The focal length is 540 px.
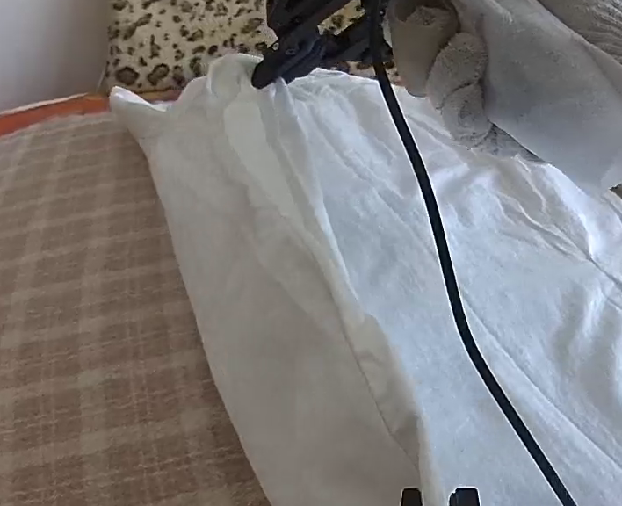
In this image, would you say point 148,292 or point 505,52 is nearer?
point 505,52

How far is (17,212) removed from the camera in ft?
1.213

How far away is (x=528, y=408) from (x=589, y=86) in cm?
14.3

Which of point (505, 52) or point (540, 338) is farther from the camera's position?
point (540, 338)

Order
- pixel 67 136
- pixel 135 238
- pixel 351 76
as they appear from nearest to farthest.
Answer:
pixel 135 238 → pixel 67 136 → pixel 351 76

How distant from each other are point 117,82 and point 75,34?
0.111 meters

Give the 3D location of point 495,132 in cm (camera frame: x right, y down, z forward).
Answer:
(6.5, -4.7, 19.0)

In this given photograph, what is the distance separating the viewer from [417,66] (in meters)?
0.185

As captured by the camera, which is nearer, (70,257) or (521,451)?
(521,451)

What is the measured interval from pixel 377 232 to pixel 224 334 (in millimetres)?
126

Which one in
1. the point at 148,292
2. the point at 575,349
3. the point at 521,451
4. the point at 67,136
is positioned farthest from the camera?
the point at 67,136

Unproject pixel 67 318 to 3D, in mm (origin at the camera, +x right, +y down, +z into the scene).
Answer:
(-134, 29, 274)

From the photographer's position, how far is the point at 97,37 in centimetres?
60.9

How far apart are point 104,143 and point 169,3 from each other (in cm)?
21.6

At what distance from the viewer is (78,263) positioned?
1.030ft

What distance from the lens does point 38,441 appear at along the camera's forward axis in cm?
20.9

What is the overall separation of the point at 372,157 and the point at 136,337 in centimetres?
22.7

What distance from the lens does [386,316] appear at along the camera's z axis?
0.874ft

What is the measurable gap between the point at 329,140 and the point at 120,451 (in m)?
0.293

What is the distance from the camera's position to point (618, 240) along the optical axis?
0.351 m

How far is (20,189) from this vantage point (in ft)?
1.312

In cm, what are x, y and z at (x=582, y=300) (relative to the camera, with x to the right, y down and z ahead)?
(15.7, 2.4, 28.7)

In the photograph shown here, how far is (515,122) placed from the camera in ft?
0.572
